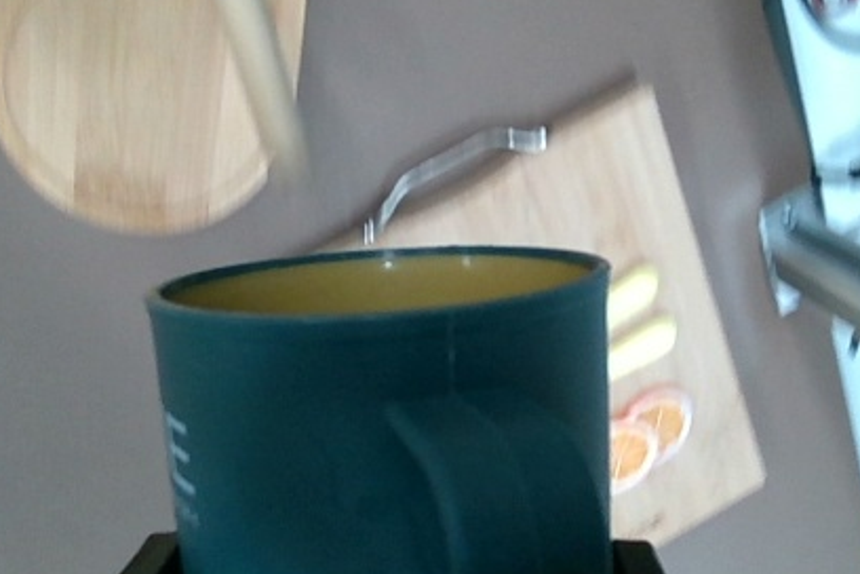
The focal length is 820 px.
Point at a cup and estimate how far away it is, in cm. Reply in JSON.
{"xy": [382, 467], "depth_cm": 10.4}
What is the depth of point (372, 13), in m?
0.402
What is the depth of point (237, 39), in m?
0.380
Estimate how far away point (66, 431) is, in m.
0.444
